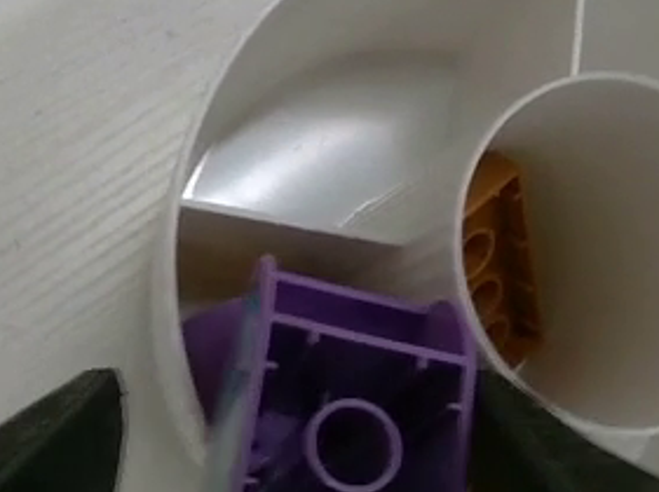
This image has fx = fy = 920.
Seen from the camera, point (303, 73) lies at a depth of twenty-five centimetres.
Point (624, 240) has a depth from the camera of nineteen centimetres.
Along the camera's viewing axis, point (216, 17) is twenty-seven centimetres out.
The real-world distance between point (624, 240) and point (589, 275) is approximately one centimetre.
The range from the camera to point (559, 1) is nineteen centimetres.
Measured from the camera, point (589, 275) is nineteen centimetres away.
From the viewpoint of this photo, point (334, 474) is thirteen centimetres away.
